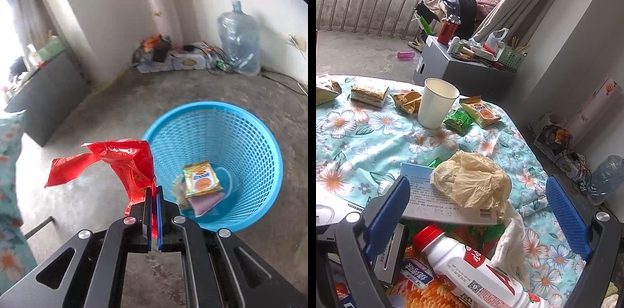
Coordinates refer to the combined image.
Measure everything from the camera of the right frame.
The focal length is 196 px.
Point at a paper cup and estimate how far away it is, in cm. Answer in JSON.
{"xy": [436, 103], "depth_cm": 35.3}
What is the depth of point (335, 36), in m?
1.399
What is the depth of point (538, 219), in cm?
35.2
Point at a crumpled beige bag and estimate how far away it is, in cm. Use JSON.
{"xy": [475, 182], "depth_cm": 24.4}
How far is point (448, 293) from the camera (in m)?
0.171
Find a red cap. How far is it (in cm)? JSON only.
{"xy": [428, 238], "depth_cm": 19.4}
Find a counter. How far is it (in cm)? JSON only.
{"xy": [356, 144], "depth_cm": 27.4}
